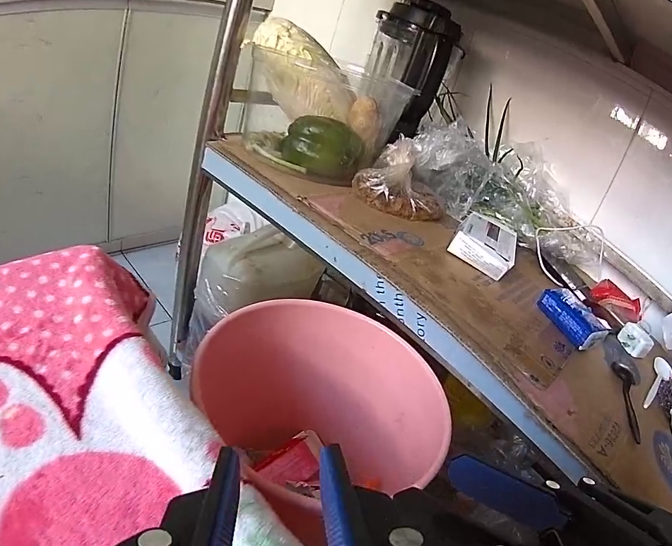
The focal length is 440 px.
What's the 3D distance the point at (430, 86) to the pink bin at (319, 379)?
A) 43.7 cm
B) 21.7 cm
A) 43.7 cm
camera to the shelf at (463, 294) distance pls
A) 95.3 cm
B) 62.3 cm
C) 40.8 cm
C) 40.8 cm
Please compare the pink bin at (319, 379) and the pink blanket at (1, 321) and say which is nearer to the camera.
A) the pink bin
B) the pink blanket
B) the pink blanket
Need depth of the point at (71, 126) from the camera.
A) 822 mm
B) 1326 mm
A) 822 mm
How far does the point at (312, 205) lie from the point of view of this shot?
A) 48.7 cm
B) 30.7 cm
A) 48.7 cm
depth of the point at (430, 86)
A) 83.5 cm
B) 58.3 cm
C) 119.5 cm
B) 58.3 cm
